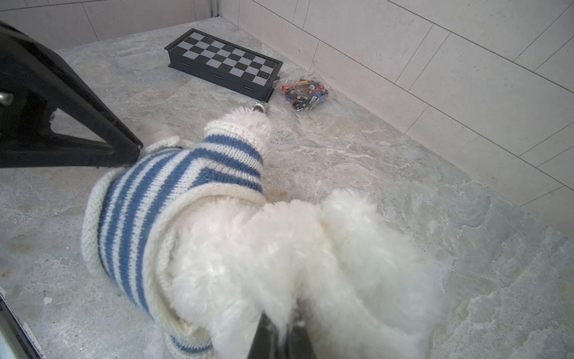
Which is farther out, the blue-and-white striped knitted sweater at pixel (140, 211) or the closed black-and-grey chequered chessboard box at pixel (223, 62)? the closed black-and-grey chequered chessboard box
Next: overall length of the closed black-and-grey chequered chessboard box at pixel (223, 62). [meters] 0.250m
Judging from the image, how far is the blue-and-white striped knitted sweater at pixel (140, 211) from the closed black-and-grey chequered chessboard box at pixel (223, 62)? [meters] 0.460m
